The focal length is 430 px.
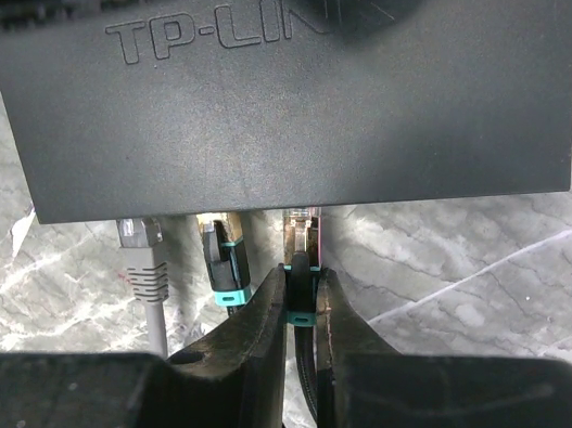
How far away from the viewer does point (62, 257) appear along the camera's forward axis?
0.591 ft

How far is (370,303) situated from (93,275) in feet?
0.367

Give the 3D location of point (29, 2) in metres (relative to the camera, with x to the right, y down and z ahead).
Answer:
(-0.071, -0.059, 0.126)

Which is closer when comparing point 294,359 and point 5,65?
point 294,359

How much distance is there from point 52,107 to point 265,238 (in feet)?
0.253

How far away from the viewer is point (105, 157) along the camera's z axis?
0.133 metres

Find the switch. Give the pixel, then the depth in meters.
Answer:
[289,88], 0.113 meters

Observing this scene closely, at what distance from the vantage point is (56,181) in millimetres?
140

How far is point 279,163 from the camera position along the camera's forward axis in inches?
4.69

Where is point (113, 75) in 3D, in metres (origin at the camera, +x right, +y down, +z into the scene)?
(-0.049, -0.039, 0.126)

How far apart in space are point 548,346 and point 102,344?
6.88 inches

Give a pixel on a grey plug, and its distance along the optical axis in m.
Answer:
[137, 253], 0.151 m

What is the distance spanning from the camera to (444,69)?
0.102 metres

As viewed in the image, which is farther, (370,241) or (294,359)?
(370,241)

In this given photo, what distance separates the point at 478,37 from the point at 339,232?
0.072 meters

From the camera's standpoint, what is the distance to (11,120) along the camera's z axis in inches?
5.42

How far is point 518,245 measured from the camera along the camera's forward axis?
0.130m

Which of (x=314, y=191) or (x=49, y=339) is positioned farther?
(x=49, y=339)

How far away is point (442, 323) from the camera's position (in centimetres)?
14.3
